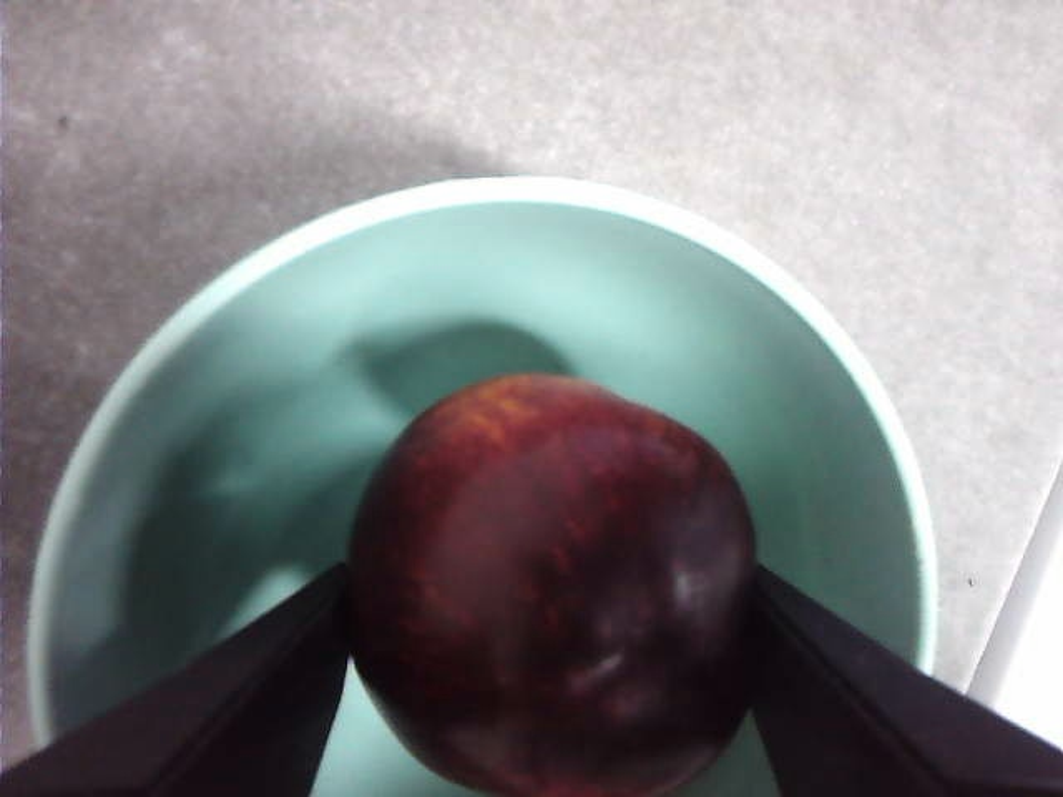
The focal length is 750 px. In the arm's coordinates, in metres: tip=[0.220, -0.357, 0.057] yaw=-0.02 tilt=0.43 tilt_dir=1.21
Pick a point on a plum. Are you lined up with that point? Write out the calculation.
Plum: at (552, 581)
Going straight down, the gripper lands at: (550, 580)
Offset right in the image ≈ -0.005 m
Offset up in the image ≈ 0.007 m
Image right, in the arm's axes = (cos(yaw), sin(yaw)) = (cos(-0.02), sin(-0.02)) = (1.000, -0.020)
Image up, in the arm's axes = (-sin(yaw), cos(yaw)) = (0.020, 1.000)
Move = offset right · image right + offset up · image up = -0.005 · (1.000, -0.020) + 0.007 · (0.020, 1.000) = (-0.005, 0.007) m
Goal = tip + move = (0.220, -0.357) + (-0.005, 0.007) = (0.215, -0.350) m
Distance to move = √((-0.005)² + 0.007²) = 0.009 m
Lined up (within 0.02 m)? 0.009 < 0.02, so yes
